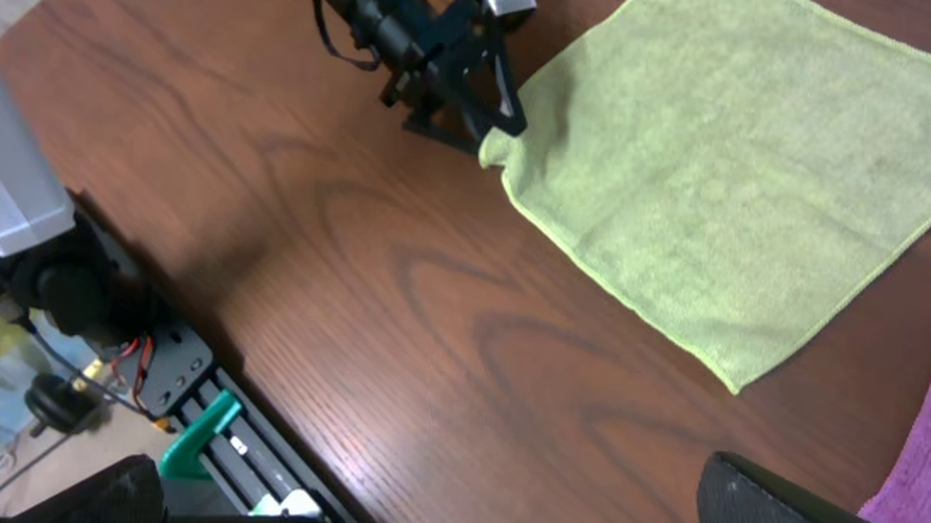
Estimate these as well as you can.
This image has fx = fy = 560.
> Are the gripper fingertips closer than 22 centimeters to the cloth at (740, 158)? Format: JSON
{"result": false}
